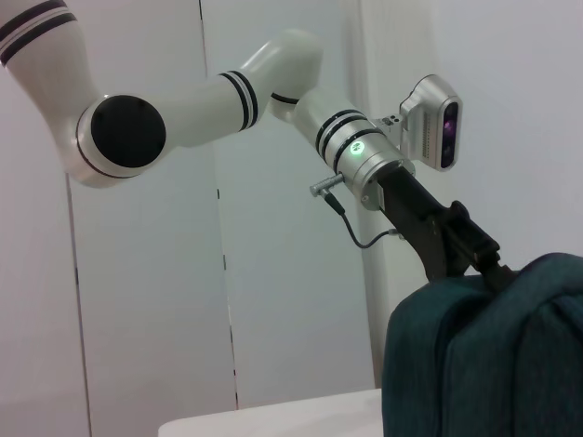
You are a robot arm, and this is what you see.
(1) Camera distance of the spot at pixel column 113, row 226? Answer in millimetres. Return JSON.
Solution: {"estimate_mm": 1416}
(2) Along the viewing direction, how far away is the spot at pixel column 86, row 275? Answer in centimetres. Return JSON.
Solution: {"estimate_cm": 140.3}
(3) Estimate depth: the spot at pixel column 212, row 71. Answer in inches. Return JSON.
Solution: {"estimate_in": 54.5}
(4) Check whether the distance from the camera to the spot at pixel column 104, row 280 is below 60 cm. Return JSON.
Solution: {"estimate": false}
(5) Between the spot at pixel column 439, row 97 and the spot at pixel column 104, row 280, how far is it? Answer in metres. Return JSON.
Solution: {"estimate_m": 1.085}
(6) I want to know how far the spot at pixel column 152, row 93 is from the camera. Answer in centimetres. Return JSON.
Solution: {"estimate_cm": 138.8}
